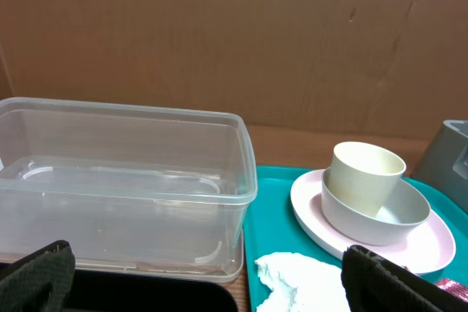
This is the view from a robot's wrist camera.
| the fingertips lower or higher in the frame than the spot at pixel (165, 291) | higher |
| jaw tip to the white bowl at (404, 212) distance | 0.34 meters |
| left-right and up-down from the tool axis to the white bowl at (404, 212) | 0.24 meters to the right; 0.14 meters down |
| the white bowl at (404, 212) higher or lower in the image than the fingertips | higher |
